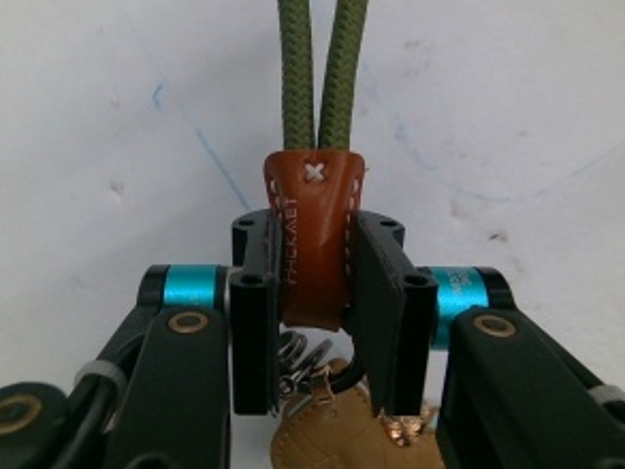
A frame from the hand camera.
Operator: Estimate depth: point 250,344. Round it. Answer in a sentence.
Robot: The camera is 7 cm from point 250,344.
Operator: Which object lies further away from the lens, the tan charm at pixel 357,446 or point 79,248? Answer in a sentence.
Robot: My answer is point 79,248.
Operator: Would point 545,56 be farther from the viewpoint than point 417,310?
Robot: yes
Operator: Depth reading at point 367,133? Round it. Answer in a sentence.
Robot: Point 367,133 sits about 15 cm away.
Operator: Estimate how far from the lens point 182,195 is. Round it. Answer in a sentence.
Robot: Point 182,195 sits about 15 cm away.
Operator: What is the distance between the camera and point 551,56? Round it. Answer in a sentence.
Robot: The depth is 15 cm.
